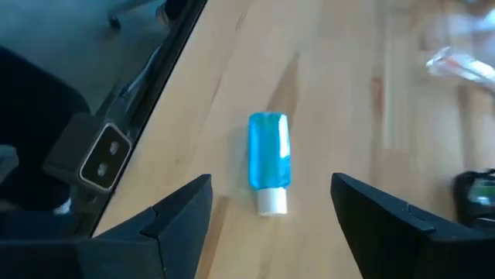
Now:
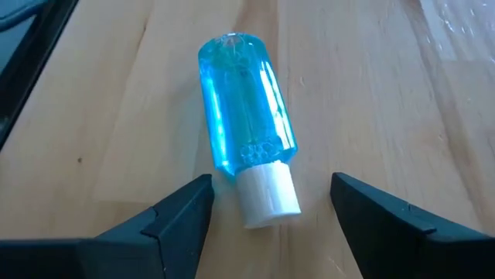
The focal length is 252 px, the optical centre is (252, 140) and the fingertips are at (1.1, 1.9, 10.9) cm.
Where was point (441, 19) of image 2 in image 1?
[391, 125]
